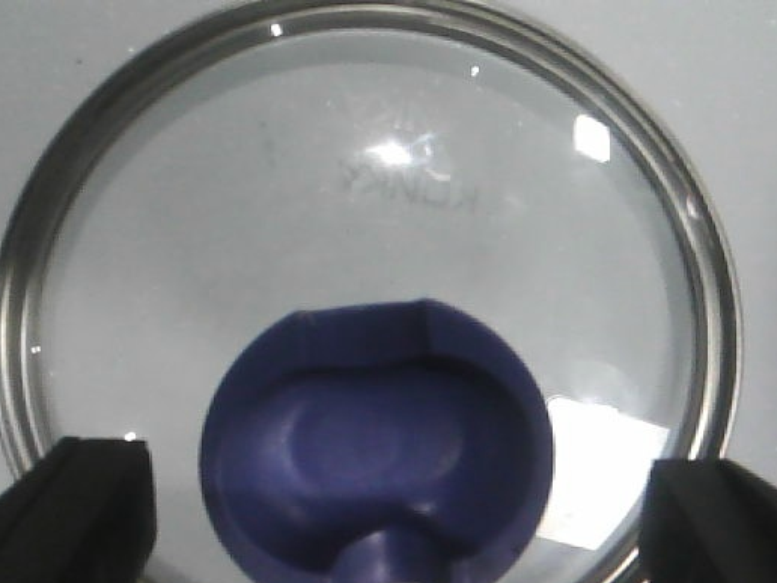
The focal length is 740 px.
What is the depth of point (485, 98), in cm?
17.0
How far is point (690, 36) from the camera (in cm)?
17.0
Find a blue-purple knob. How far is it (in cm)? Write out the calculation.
Location: (372, 454)
Edges: (201, 482), (551, 438)
Span in the image = sqrt((551 - 201)**2 + (482 - 438)**2) = 353 px
True span ~ 6.0 cm
Distance = focal length * true span / span in the image = 740 * 6.0 / 353 = 12.6 cm
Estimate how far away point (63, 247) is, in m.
0.173
